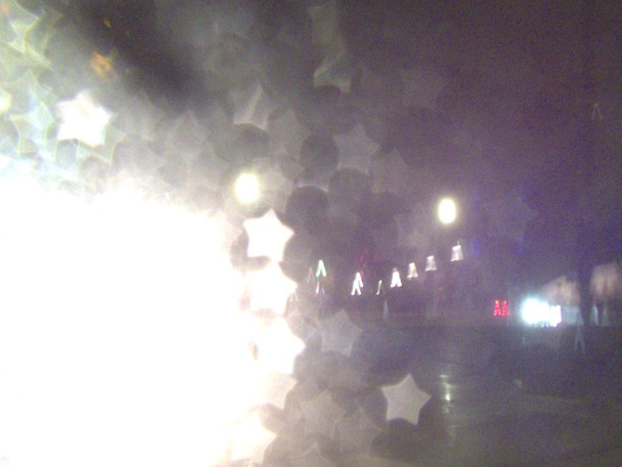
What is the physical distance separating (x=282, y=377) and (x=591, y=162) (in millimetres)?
9172

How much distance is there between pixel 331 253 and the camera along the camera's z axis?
70243 millimetres

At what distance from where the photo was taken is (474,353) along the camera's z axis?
1693 cm

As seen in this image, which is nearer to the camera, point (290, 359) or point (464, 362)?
point (464, 362)

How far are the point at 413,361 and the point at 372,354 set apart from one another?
176cm

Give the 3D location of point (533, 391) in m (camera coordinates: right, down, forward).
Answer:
(3.53, 2.43, 10.90)

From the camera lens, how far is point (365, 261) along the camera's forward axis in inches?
2745

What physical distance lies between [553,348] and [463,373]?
18.7 feet

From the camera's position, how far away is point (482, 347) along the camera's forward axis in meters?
18.1

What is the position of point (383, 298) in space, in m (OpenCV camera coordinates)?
(8.14, 7.03, 76.85)

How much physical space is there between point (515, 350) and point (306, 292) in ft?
174

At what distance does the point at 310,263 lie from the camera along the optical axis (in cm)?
7015

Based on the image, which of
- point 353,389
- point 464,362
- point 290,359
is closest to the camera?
point 353,389

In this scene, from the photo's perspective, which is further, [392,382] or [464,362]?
[464,362]

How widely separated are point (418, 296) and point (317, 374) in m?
64.5

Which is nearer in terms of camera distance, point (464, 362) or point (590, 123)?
point (464, 362)

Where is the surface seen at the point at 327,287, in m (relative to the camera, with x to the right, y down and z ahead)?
(1.70, 5.30, 69.83)

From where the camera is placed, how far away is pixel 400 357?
17126 millimetres

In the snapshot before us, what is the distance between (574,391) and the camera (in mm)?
10610

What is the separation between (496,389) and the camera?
36.2 feet

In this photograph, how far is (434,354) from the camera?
56.5 feet

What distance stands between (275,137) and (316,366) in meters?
12.9

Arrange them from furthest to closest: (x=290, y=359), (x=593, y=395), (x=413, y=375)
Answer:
(x=290, y=359) → (x=413, y=375) → (x=593, y=395)
